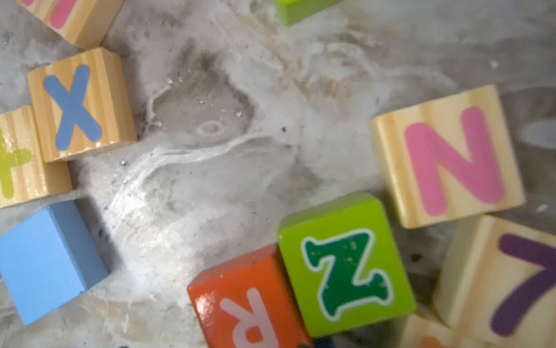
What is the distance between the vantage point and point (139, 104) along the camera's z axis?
12.1 centimetres

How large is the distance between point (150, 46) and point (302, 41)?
52 millimetres

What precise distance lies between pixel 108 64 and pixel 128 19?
2.1 cm

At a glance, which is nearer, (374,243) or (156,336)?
(374,243)

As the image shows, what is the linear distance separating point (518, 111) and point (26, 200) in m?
0.155

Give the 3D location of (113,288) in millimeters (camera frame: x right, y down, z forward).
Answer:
(-61, 39, 125)

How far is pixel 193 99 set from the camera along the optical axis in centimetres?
12.0

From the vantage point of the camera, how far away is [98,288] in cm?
12.6

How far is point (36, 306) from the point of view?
4.40 inches

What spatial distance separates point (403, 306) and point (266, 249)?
39 mm

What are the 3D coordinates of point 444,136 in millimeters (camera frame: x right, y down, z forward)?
(42, -9, 104)

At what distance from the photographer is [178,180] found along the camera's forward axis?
122 mm

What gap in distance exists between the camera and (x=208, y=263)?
0.123 metres

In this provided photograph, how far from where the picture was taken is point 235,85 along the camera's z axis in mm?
119

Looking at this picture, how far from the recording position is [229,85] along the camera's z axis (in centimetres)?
11.9

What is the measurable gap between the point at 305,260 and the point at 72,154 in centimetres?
8.0

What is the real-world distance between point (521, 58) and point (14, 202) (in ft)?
0.535

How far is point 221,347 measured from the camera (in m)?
0.109

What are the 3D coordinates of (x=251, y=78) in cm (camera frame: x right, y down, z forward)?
(-1.0, -3.0, 11.9)

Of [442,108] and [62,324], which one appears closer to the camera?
[442,108]

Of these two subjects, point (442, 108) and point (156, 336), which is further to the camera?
point (156, 336)
